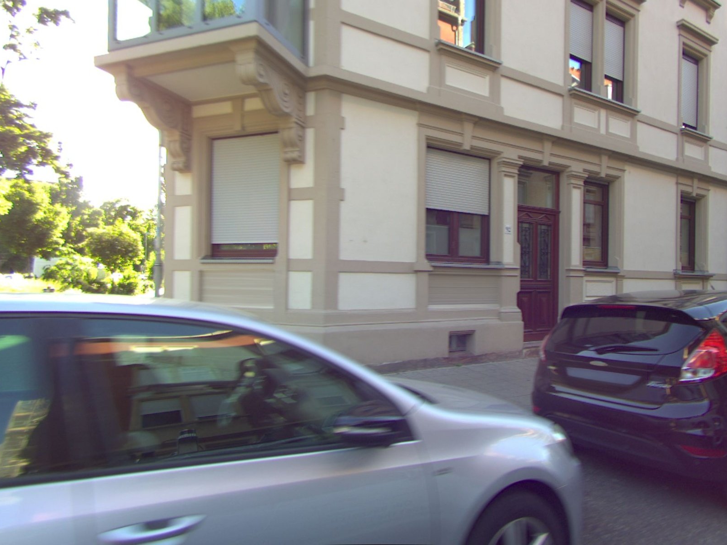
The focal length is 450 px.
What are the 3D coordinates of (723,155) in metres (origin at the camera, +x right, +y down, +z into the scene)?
(9.48, -2.98, 11.39)

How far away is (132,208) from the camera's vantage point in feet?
173

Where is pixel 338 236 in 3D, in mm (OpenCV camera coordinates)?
(-347, -475, 6238)

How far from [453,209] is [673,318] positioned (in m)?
4.63

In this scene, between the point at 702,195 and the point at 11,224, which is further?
the point at 11,224

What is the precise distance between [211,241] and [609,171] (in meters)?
7.95

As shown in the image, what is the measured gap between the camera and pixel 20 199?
27.0 meters

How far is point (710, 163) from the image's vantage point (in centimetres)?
1127

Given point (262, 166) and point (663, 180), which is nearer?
point (262, 166)

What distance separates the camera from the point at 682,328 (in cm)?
294

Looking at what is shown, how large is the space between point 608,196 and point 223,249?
784 cm

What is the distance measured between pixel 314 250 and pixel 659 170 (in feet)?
28.7

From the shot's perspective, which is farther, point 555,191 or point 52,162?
point 52,162

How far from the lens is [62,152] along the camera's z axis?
17331mm

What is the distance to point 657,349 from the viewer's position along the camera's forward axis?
114 inches

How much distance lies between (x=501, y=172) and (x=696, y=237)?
278 inches

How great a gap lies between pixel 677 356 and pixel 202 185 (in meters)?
6.32

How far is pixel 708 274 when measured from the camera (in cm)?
1129

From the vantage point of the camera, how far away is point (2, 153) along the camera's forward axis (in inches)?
557

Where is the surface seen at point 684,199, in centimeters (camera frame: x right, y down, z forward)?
(826, -180, 1114)

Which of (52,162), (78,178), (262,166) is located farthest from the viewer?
(78,178)

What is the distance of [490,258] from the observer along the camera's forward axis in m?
7.69

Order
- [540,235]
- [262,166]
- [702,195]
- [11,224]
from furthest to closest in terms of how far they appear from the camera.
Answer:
1. [11,224]
2. [702,195]
3. [540,235]
4. [262,166]
